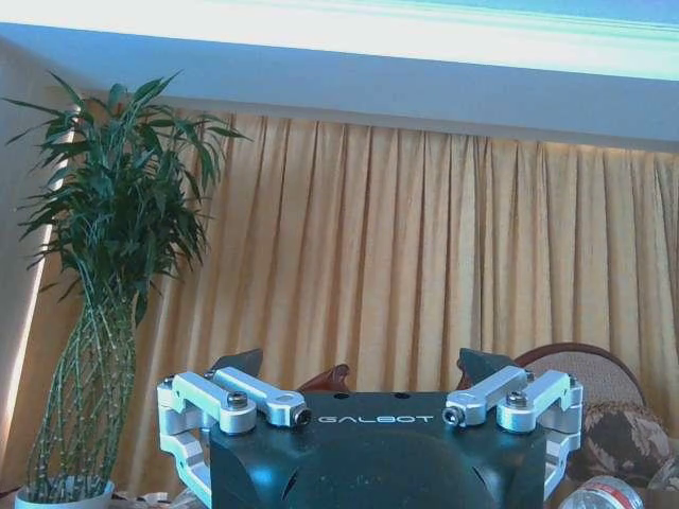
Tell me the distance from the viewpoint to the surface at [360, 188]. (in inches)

101.0 in

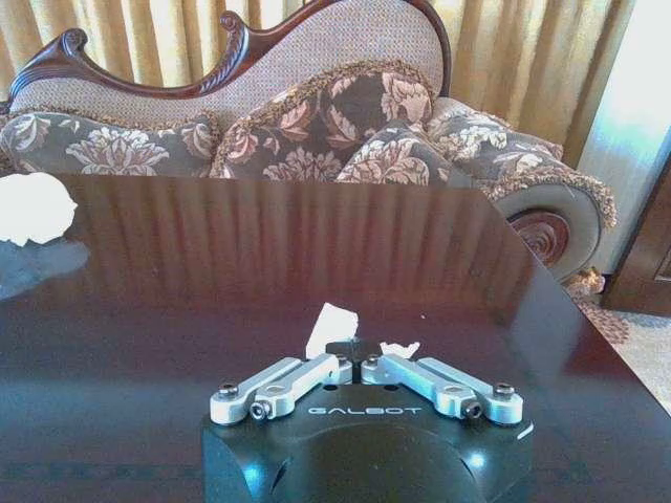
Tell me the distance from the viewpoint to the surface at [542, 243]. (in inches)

35.3 in

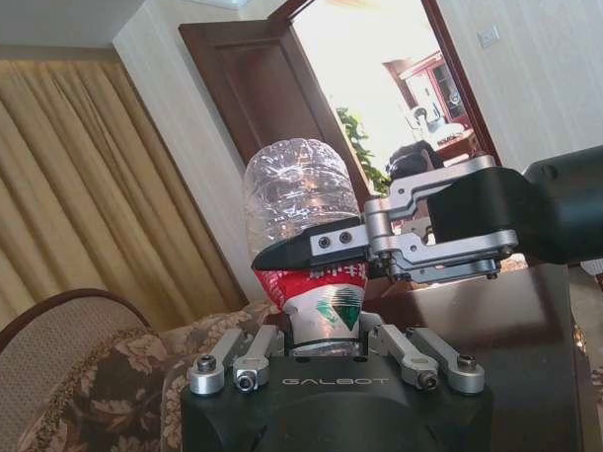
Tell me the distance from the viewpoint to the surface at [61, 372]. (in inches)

53.4 in

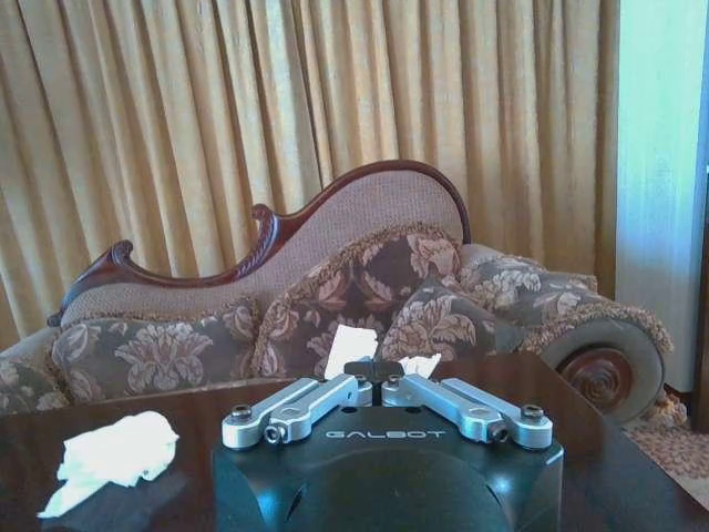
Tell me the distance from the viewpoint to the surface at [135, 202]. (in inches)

84.3 in

